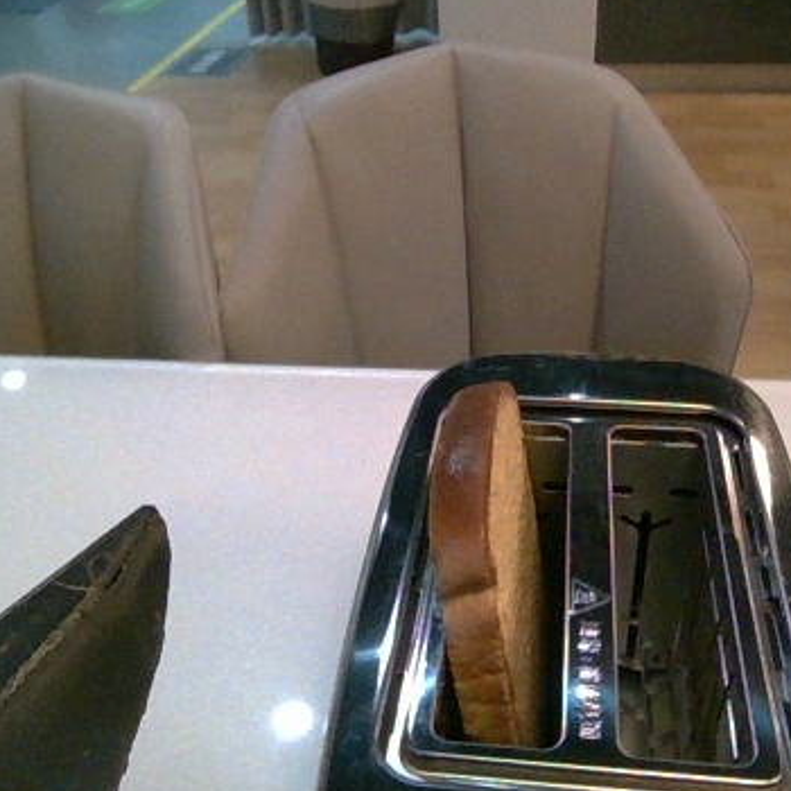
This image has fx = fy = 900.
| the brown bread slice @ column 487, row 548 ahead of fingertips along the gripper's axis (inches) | 5.0 |
